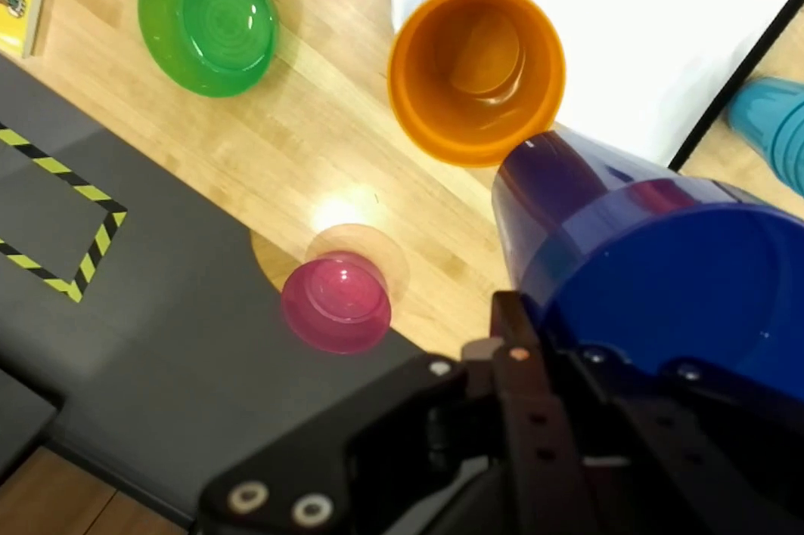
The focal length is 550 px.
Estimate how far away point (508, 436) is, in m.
0.091
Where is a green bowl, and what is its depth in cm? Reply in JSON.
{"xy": [210, 36], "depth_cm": 51.6}
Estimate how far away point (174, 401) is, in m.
2.188
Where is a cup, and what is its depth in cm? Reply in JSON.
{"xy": [476, 70], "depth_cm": 38.5}
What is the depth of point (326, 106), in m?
0.536
